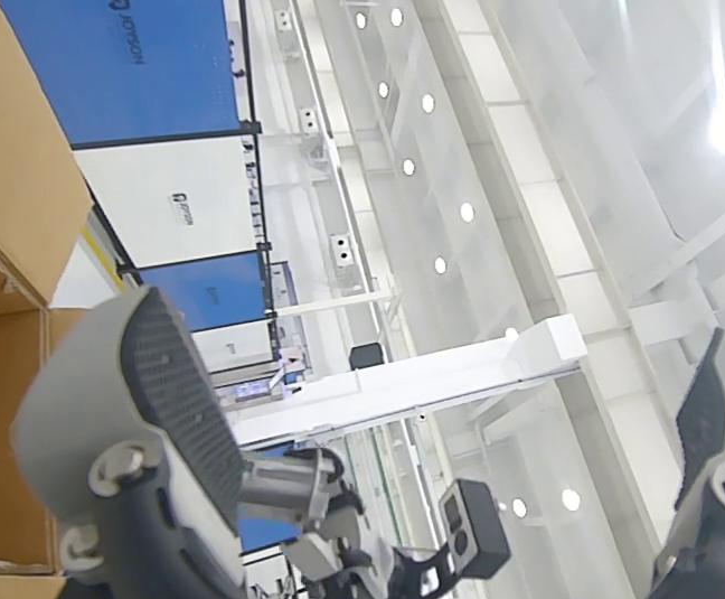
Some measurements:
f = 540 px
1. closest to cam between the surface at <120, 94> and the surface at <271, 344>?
surface at <120, 94>
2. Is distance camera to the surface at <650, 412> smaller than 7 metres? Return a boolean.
true
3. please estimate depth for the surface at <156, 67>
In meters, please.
2.75
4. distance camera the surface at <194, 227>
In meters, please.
4.06
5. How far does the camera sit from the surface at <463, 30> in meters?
5.75
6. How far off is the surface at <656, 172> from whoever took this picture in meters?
4.56
